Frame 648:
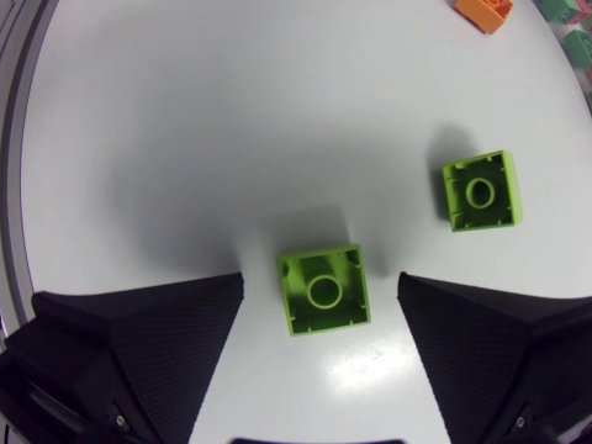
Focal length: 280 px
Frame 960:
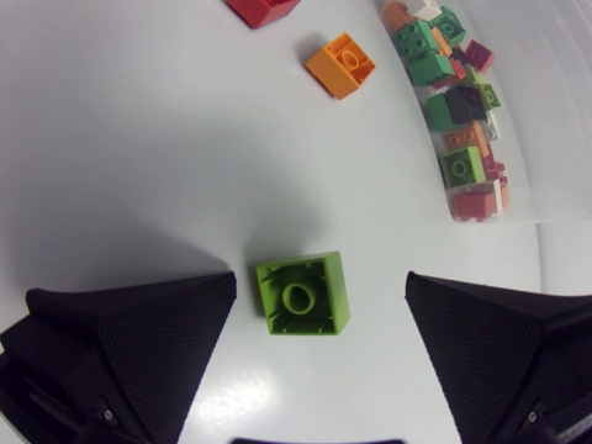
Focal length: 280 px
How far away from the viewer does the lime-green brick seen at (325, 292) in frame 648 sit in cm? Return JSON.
{"estimate_cm": 10.8}
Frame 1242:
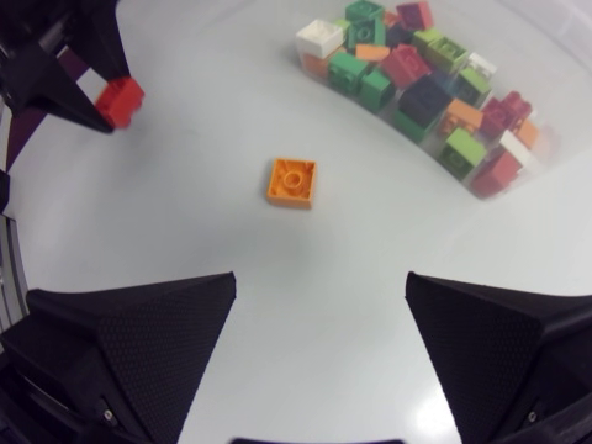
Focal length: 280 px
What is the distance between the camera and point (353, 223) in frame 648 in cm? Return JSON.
{"estimate_cm": 12.3}
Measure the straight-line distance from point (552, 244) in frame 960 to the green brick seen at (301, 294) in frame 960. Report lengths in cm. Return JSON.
{"estimate_cm": 63.7}
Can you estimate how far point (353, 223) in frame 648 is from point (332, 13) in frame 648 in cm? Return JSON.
{"estimate_cm": 11.8}
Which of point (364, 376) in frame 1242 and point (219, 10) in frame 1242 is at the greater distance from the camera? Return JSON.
{"estimate": "point (219, 10) in frame 1242"}
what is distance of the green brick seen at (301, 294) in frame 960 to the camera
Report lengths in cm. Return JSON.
{"estimate_cm": 11.6}
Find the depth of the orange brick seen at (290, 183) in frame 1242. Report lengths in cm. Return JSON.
{"estimate_cm": 21.5}
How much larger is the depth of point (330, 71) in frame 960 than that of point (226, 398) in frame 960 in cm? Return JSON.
{"estimate_cm": 3.6}
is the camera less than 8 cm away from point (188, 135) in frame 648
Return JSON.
{"estimate": false}
